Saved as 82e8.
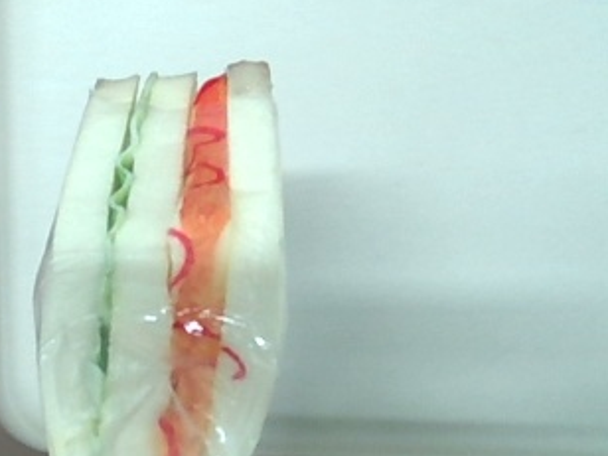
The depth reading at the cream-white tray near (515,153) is 36.4 centimetres.
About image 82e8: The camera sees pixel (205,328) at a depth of 13.6 centimetres.
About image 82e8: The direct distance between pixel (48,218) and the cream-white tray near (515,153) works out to 21.6 centimetres.
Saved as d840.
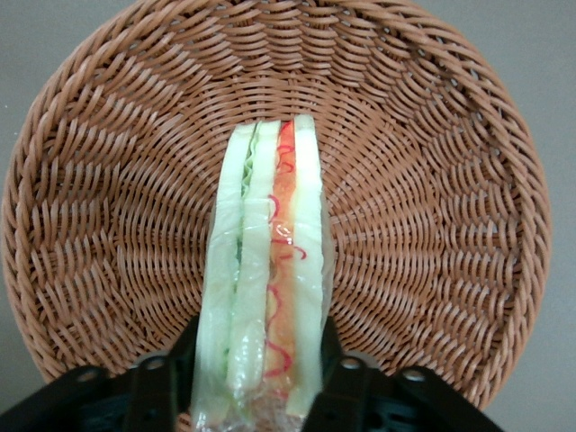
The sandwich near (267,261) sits 14.1 centimetres from the camera.
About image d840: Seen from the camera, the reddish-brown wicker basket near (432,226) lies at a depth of 22.3 centimetres.
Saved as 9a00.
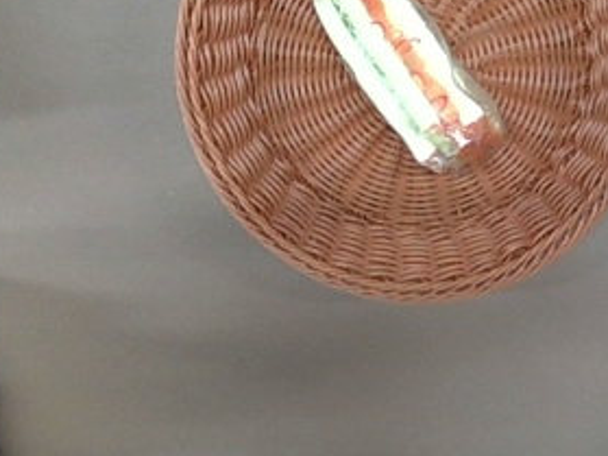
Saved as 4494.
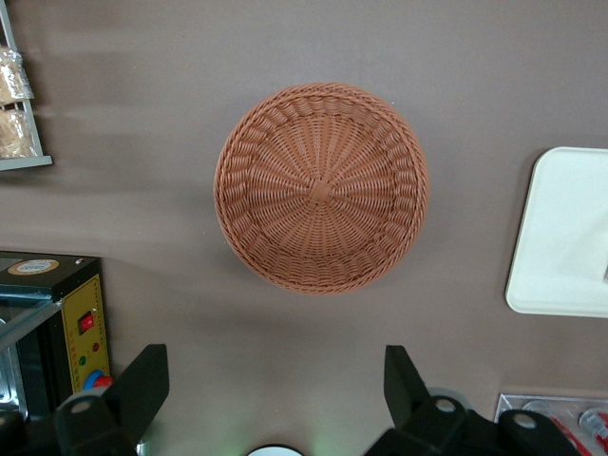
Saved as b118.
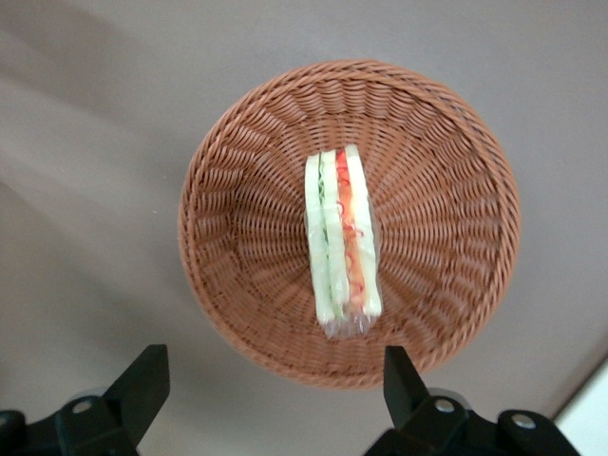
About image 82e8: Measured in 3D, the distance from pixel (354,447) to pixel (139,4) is 23.1 centimetres.
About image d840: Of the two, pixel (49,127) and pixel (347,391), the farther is pixel (49,127).
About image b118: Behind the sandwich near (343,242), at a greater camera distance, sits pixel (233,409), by 16.1 centimetres.
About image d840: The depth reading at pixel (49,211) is 19.5 centimetres.
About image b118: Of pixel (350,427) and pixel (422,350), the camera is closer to pixel (422,350).
